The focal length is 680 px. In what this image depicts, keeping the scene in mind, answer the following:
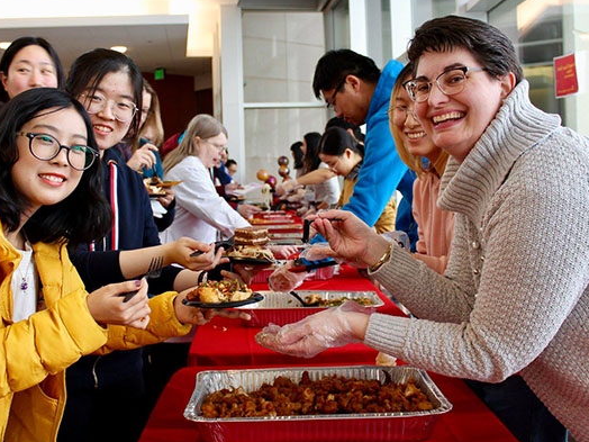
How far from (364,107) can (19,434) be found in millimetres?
2142

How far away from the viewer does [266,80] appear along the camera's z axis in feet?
30.8

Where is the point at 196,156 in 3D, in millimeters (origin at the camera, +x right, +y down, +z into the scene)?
(-573, -373, 3970)

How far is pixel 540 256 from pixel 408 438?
0.37 meters

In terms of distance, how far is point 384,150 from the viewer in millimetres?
2897

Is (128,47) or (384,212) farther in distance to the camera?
(128,47)

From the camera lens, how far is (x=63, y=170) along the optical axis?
4.32ft

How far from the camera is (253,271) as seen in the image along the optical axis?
2.09 m

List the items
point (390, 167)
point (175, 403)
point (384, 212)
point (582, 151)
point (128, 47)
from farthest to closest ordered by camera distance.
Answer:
point (128, 47)
point (384, 212)
point (390, 167)
point (175, 403)
point (582, 151)

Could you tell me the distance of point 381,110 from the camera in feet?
9.62

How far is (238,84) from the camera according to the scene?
29.7ft

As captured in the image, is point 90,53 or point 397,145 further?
point 397,145

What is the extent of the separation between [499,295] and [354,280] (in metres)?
1.75

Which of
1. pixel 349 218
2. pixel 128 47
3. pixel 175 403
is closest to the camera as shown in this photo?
pixel 175 403

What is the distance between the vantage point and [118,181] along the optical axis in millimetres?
1960

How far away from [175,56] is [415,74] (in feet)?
31.1

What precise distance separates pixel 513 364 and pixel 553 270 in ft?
0.56

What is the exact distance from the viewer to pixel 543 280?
107cm

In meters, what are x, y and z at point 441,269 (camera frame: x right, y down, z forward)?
(0.45, 0.15, 2.10)

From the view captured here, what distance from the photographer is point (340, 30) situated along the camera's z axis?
349 inches

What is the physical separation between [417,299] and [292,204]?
5674mm

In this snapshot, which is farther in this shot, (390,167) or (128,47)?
(128,47)

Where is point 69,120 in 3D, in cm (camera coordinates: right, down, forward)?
(-45, -20, 134)
